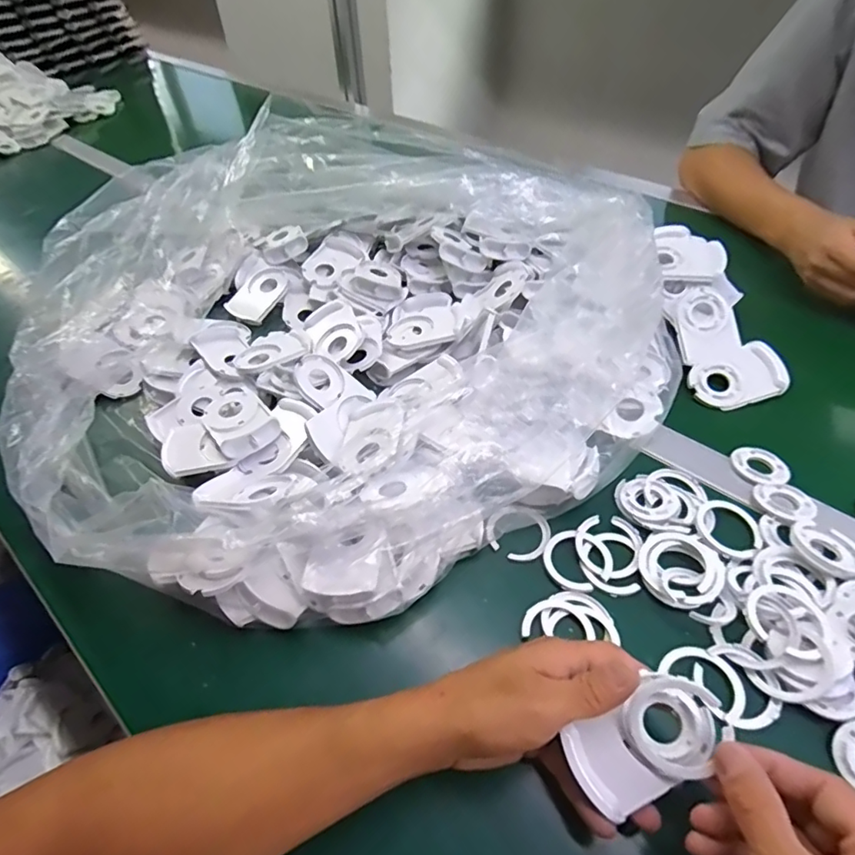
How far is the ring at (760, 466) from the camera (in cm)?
45.7
